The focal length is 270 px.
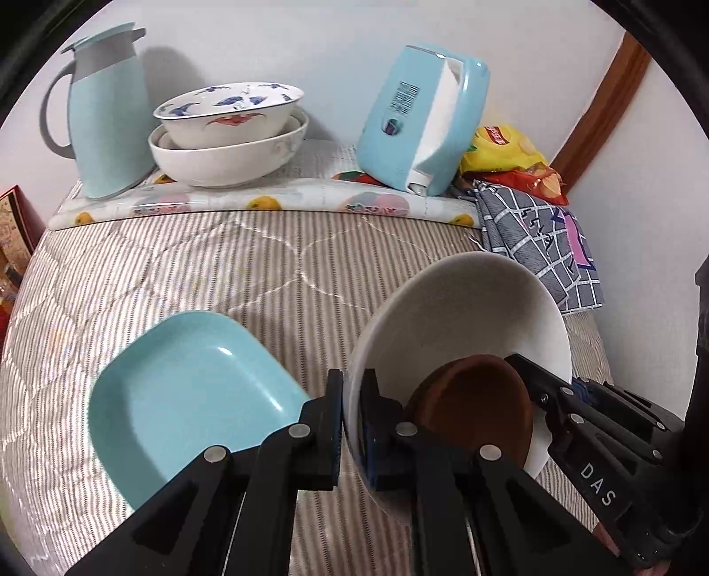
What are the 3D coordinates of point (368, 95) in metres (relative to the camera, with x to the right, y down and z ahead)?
(0.028, -0.335, 0.331)

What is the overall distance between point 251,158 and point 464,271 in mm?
224

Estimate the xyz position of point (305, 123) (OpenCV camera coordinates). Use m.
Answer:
(-0.053, -0.216, 0.262)

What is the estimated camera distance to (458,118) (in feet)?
0.656

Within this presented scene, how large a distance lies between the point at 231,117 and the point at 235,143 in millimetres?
33

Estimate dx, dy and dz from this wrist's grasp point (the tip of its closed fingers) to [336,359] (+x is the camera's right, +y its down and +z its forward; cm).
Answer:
(-1.1, 0.6, 8.6)

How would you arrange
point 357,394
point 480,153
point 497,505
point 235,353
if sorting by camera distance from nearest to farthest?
1. point 497,505
2. point 357,394
3. point 235,353
4. point 480,153

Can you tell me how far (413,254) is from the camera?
0.967 ft

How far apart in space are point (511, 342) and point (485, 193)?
24.3 cm

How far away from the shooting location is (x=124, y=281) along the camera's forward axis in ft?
0.654

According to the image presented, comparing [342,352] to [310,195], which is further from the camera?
[310,195]

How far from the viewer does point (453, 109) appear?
201mm

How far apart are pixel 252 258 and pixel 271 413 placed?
14.4 cm

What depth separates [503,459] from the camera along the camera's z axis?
0.061 metres

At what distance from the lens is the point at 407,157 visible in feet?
0.951

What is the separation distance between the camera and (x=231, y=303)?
0.716ft

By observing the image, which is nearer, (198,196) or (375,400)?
(375,400)

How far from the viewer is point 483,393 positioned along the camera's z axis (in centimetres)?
11.9

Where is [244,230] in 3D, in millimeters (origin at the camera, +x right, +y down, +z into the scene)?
(-109, -81, 259)

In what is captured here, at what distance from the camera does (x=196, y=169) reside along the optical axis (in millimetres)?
210

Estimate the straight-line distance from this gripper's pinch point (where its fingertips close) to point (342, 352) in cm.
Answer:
9.1

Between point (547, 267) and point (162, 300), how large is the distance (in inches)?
15.97

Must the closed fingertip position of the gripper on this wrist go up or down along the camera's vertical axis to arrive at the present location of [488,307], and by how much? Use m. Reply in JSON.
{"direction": "up", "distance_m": 0.035}

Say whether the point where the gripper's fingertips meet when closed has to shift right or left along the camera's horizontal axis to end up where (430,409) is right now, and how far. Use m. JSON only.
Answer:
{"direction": "right", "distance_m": 0.032}

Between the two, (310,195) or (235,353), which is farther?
(310,195)

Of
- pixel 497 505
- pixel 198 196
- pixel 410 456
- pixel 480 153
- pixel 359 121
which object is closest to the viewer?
pixel 497 505

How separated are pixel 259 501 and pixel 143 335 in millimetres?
155
